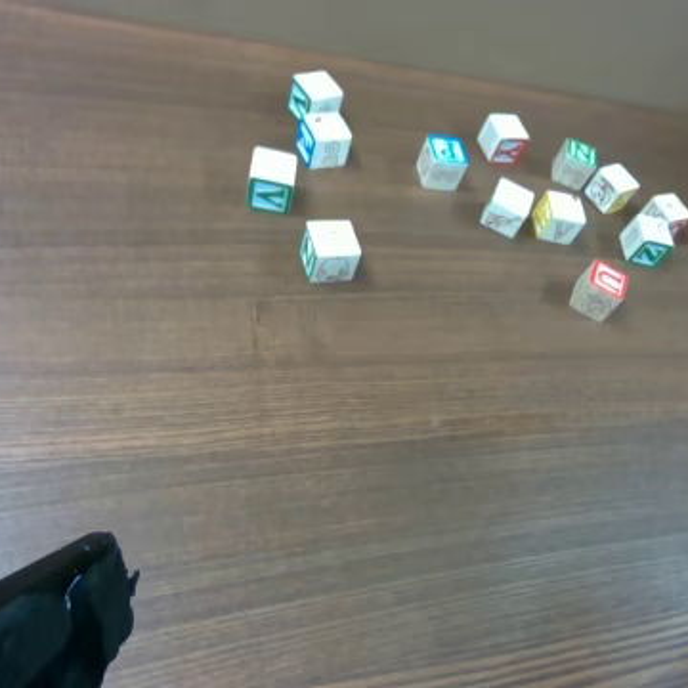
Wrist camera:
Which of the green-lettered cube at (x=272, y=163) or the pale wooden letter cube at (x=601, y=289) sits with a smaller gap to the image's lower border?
the pale wooden letter cube

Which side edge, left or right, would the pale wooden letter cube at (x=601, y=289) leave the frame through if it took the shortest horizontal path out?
right

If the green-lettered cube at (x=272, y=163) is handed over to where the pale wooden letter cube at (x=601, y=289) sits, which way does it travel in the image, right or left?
right

